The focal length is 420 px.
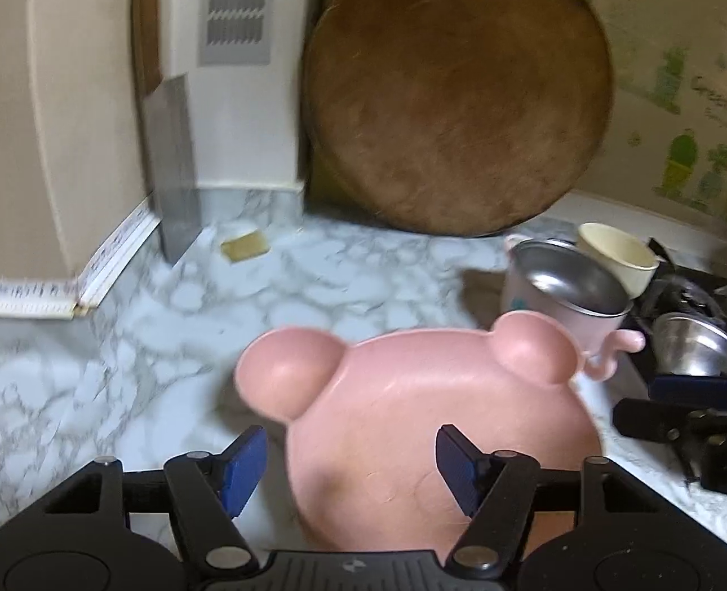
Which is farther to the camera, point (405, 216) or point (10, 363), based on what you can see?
point (405, 216)

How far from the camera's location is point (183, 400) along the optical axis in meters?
0.286

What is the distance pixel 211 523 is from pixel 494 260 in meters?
0.502

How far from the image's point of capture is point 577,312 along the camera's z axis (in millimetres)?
316

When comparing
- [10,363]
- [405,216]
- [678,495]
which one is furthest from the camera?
[405,216]

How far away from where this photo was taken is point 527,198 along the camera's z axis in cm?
52.5

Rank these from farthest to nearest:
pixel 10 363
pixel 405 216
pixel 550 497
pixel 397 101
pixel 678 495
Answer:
pixel 405 216, pixel 397 101, pixel 10 363, pixel 678 495, pixel 550 497

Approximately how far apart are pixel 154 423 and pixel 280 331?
117mm

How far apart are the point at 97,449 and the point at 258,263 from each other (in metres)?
0.263

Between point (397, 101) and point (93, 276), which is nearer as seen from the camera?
point (93, 276)

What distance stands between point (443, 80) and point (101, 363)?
43.6 cm

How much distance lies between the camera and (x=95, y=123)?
0.881 feet

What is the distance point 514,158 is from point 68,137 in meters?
0.474

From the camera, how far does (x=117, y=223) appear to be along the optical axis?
0.335 m

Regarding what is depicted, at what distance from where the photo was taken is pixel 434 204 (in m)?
0.518

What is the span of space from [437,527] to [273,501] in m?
0.100

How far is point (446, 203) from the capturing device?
0.518 m

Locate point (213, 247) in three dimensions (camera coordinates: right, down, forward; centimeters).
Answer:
(-17.3, -5.8, 46.7)

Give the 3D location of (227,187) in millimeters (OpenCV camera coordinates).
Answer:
(-162, -132, 479)

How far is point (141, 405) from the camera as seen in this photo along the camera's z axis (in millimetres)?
276

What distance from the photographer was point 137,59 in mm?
295

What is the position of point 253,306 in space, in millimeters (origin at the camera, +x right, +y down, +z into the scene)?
(-103, 9, 386)

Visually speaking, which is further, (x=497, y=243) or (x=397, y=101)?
(x=497, y=243)
